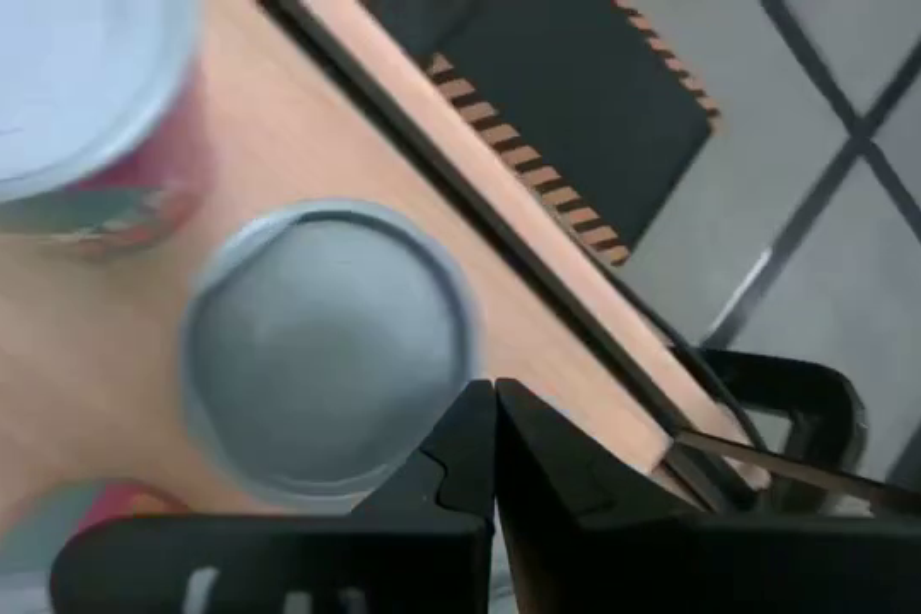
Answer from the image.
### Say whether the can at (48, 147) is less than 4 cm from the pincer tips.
no

